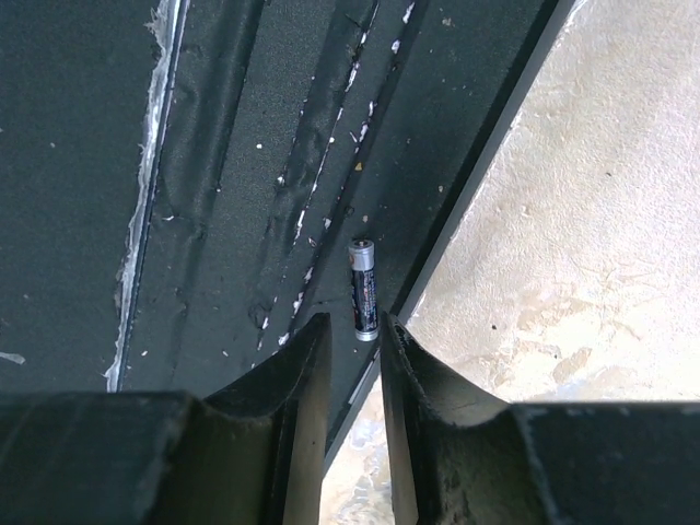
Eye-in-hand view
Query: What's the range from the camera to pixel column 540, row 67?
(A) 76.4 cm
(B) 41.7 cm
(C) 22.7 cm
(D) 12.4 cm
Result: D
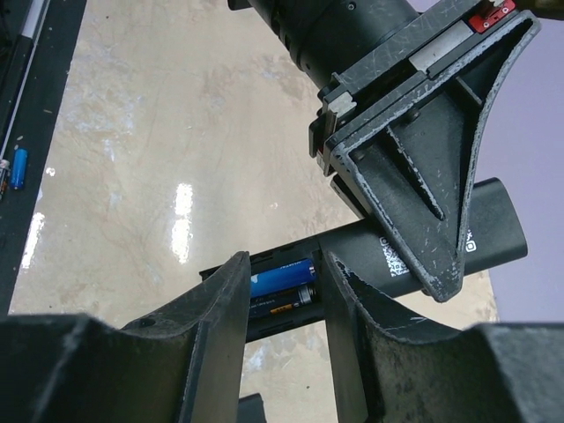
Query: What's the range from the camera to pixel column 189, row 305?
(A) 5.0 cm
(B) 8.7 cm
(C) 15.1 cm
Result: B
